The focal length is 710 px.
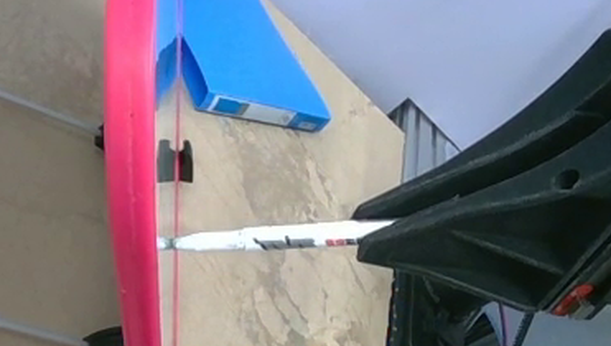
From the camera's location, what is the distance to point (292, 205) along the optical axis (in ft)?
1.963

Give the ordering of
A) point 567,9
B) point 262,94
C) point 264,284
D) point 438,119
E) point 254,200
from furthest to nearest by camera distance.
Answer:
point 438,119 → point 567,9 → point 262,94 → point 254,200 → point 264,284

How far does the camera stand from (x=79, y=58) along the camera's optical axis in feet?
1.645

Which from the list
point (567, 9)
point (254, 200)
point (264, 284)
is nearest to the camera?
point (264, 284)

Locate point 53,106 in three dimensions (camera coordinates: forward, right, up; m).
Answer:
(0.453, -0.165, 0.044)

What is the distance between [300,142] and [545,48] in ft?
1.063

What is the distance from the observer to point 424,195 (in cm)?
30.2

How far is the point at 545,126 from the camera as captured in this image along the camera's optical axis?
293 mm

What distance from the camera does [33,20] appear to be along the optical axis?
0.488 m

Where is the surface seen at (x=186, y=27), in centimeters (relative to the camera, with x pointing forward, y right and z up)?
(60.7, -10.2, 12.1)

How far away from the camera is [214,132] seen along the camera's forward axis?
0.574 metres

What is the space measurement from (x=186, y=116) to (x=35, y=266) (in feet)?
0.708

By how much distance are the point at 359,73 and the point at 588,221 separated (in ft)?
2.014

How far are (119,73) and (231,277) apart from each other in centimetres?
40.9

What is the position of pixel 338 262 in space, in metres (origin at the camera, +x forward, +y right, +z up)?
(0.600, 0.026, -0.076)

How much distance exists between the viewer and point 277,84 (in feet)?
2.169

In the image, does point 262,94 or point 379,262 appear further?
point 262,94

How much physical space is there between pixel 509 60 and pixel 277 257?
1.422ft

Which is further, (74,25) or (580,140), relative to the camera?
(74,25)

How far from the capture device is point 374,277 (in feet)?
2.071

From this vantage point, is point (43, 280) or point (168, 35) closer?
point (43, 280)

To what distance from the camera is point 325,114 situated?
0.685 meters

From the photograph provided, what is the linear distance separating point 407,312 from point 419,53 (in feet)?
1.147
